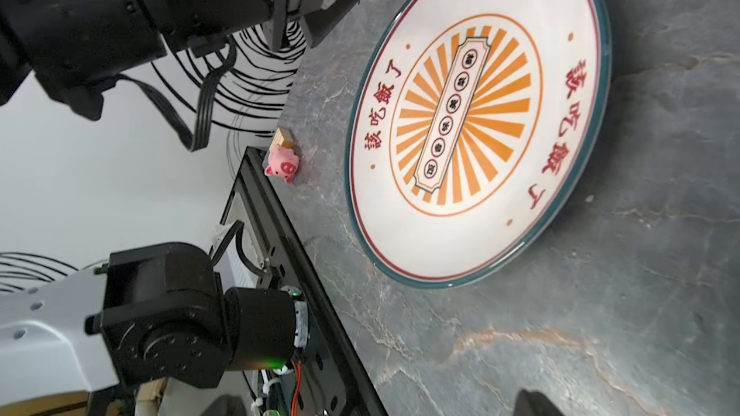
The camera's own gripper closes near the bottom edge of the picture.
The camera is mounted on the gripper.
depth from camera for the plate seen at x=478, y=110
Answer in cm. Just the number. -> 23.7
Figure out whether the plate lies left or right of the hand. -> right
need the TCP aimed at the plate, camera frame up or down? -> up
